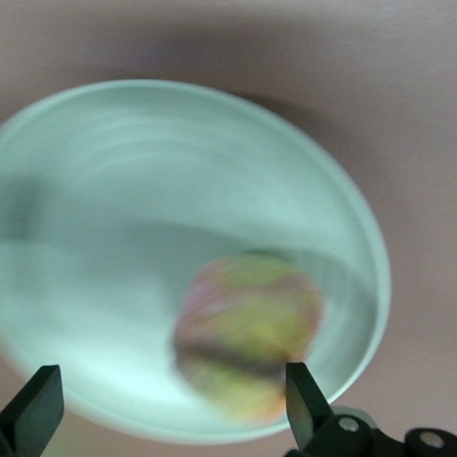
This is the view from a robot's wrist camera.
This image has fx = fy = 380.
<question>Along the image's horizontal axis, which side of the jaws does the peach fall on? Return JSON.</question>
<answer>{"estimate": "right"}</answer>
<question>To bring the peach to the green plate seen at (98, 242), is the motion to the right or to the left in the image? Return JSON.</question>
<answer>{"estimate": "left"}</answer>
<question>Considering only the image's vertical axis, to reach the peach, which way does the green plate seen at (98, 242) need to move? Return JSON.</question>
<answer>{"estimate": "down"}</answer>
